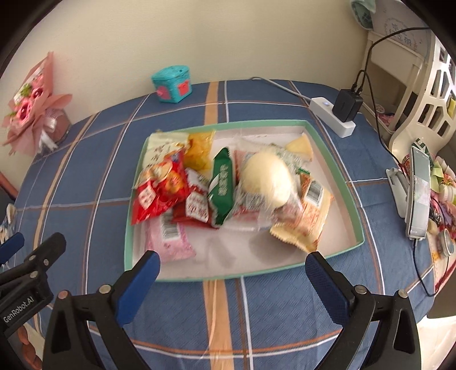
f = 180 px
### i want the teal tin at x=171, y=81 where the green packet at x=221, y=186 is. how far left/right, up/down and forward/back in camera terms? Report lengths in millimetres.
right: 126 mm, down: 261 mm and back: 127 mm

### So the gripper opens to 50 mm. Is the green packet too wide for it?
no

